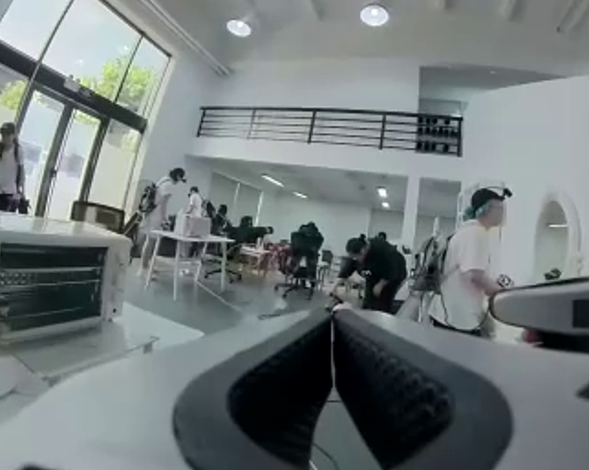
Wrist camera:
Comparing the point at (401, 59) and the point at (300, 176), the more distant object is the point at (300, 176).
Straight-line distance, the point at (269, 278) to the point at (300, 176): two hundred fifty-eight centimetres.
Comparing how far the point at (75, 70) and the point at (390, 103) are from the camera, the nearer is the point at (75, 70).
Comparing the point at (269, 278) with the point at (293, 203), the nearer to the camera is the point at (269, 278).
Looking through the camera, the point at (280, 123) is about six hundred one centimetres away.
